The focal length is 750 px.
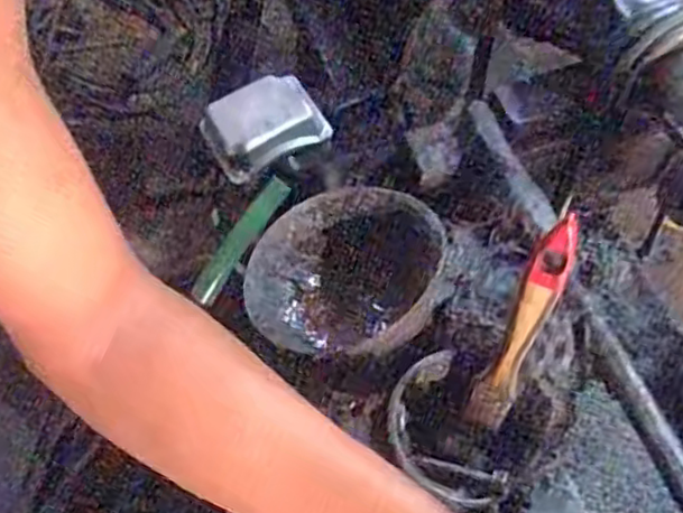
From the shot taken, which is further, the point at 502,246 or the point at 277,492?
the point at 502,246

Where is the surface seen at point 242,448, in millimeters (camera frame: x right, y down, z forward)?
(-49, 95, 365)

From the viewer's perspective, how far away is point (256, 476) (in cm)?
36.7

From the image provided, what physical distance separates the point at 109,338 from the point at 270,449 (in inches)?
3.77

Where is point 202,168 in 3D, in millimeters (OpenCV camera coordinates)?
(-108, -68, 577)

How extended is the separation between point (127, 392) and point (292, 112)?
276mm

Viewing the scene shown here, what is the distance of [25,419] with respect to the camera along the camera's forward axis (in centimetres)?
37.3

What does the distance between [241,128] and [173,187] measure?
73mm

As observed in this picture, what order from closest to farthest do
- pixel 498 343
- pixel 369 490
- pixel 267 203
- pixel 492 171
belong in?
pixel 369 490
pixel 498 343
pixel 492 171
pixel 267 203

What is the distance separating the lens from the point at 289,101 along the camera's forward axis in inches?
22.38

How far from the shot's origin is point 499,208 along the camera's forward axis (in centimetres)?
47.5

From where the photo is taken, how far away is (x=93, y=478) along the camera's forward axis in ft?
1.31

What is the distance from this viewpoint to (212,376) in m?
0.36

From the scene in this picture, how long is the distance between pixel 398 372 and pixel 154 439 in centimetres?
15.3

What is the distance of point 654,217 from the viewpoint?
46.0 cm

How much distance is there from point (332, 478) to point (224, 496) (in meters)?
0.06

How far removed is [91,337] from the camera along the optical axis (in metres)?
0.35

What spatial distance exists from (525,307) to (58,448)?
0.848ft

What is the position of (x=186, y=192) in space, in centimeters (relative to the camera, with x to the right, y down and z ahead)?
(-12.2, -5.1, 58.2)

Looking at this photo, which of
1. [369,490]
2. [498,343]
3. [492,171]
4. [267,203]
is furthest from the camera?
[267,203]

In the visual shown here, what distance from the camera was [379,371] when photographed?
453 mm

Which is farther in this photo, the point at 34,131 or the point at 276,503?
the point at 276,503

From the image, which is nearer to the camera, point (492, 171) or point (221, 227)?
point (492, 171)
